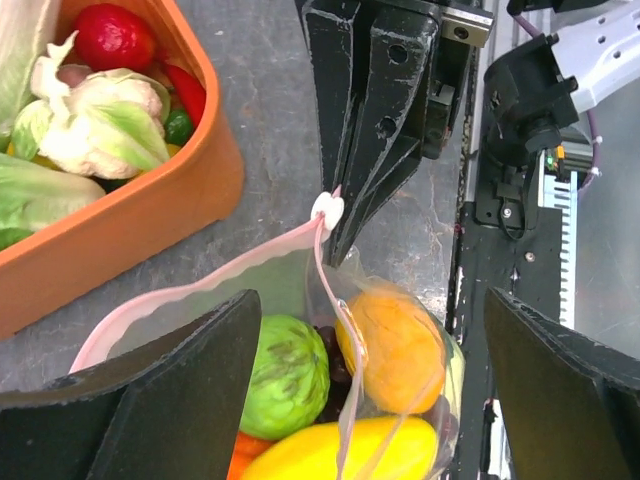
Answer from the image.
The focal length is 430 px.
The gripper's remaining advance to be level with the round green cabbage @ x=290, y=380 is 1.2 cm.
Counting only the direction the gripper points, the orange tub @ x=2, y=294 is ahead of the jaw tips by 10.4 cm.
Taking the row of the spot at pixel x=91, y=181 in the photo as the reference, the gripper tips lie below it.
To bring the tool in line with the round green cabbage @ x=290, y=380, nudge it left.
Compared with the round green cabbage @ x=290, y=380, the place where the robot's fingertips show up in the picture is higher.
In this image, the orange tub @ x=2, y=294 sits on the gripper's left.
